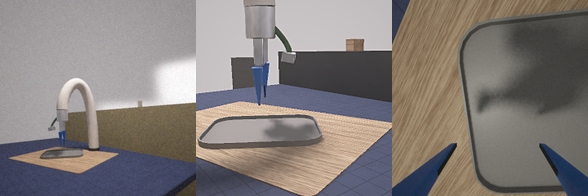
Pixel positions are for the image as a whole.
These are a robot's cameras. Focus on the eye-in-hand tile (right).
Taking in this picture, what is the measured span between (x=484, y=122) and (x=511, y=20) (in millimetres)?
147

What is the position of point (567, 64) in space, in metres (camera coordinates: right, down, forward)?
(0.109, -0.046, 0.142)

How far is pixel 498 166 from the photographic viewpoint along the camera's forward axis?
0.617 ft

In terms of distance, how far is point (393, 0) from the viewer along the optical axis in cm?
16.1

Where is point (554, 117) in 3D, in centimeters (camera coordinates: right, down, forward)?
(10.1, 3.1, 15.9)

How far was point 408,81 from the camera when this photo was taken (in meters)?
0.180

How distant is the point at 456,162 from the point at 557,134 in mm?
179

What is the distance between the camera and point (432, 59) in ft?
0.552

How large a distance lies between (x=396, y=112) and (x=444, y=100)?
0.278ft

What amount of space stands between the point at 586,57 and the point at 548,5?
87 millimetres

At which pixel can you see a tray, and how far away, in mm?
[542, 96], 155 mm

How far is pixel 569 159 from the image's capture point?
0.169 metres

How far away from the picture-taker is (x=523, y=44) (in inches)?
5.70

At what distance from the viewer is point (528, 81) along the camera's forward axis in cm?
15.3

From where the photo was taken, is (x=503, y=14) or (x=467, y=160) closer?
(x=503, y=14)

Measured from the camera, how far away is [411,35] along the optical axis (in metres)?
0.165
